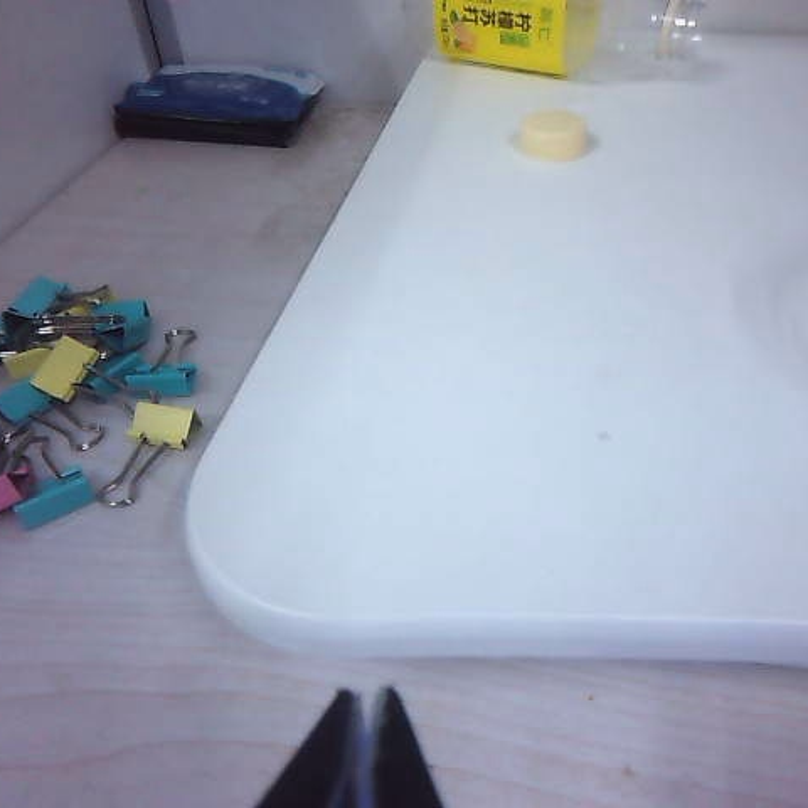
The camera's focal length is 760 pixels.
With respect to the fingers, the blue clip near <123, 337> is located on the left.
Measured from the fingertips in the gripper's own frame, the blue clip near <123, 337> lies 143 millimeters to the left, 65 millimeters down and 259 millimeters forward.
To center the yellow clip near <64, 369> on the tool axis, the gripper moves 157 millimeters to the left and 67 millimeters down.
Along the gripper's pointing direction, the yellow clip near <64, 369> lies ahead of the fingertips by 230 millimeters.
